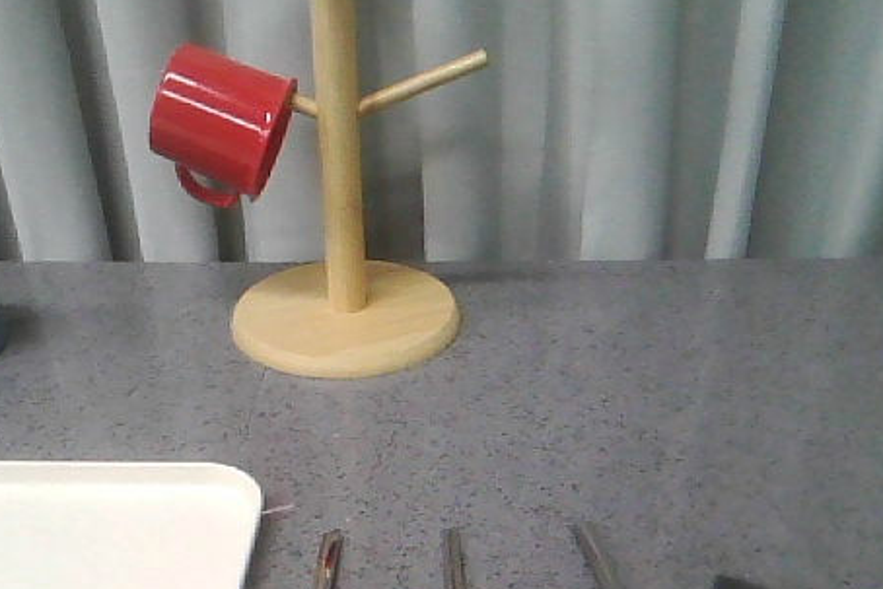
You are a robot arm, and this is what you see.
How wide do my fingers need to spread to hold the red mug in cm? Round it. Format: JSON Answer: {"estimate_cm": 8}
